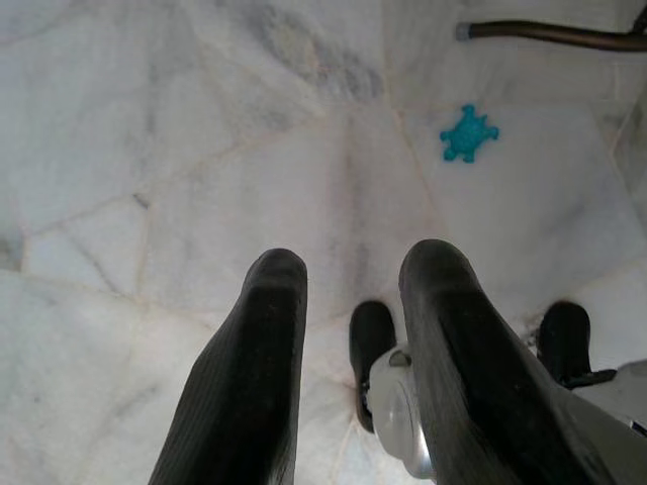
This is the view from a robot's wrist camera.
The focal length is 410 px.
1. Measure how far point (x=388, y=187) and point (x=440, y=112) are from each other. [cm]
14.6
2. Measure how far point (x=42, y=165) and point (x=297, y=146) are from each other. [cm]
42.1
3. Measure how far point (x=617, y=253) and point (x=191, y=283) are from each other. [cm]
67.0
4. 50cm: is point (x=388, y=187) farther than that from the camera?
Yes.
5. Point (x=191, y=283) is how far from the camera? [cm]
65.1
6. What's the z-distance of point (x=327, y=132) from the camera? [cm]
65.4
